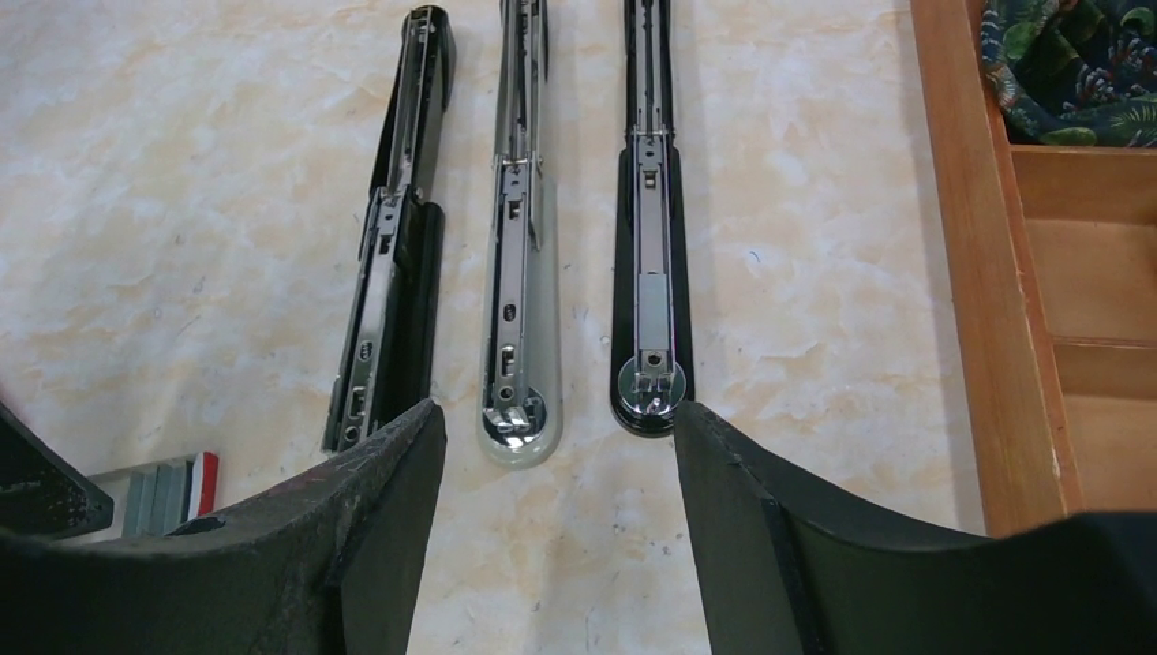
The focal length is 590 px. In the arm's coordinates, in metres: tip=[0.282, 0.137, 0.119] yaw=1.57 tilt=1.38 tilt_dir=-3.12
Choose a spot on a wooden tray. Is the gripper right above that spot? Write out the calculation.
Wooden tray: at (983, 273)
Going straight down, the gripper lands at: (602, 506)
Error right in the image ~ 0.159 m
Error up in the image ~ 0.079 m
Image right, in the arm's axes = (cos(yaw), sin(yaw)) = (cos(1.57), sin(1.57)) = (0.001, 1.000)
Image up, in the arm's axes = (-sin(yaw), cos(yaw)) = (-1.000, 0.001)
Move = error right * image right + error up * image up = 0.159 * (0.001, 1.000) + 0.079 * (-1.000, 0.001) = (-0.079, 0.159) m
Target = tip + move = (0.282, 0.137) + (-0.079, 0.159) = (0.203, 0.296) m
Distance to move = sqrt((-0.079)**2 + 0.159**2) = 0.178 m
Lined up (within 0.02 m)? 0.178 >= 0.02, so no
